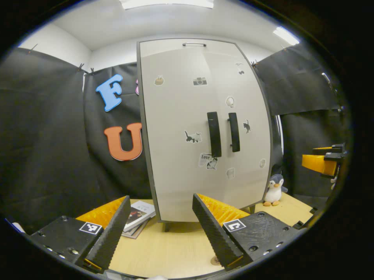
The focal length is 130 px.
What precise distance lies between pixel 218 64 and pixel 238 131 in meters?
0.295

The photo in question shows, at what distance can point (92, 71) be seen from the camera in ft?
2.339

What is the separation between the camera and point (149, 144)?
394 mm

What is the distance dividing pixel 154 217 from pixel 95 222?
0.681 metres

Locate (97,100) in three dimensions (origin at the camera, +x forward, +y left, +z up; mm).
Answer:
(782, 712, 384)

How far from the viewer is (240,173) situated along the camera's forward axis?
1.369 ft

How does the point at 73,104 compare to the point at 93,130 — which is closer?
the point at 73,104

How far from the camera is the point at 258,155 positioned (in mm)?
423

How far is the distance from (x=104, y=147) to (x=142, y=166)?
14.09 inches

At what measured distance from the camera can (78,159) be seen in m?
0.608

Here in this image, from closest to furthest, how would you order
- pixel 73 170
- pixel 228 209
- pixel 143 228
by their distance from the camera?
pixel 228 209 < pixel 143 228 < pixel 73 170

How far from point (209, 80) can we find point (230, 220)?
0.442 meters

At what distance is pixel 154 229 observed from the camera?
0.467 m

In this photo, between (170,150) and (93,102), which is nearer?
(170,150)

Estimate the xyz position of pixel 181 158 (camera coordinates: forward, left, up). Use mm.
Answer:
(401, 15, -67)

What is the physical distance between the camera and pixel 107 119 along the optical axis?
82.9 cm

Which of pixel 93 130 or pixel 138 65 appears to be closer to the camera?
pixel 138 65

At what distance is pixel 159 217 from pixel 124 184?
0.611 meters

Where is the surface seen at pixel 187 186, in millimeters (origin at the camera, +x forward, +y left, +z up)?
(407, -5, -185)

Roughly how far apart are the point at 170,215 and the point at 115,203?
1.328 ft

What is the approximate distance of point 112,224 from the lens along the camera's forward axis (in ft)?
0.211

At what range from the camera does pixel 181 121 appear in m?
0.394

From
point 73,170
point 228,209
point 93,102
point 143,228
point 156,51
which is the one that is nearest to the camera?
point 228,209
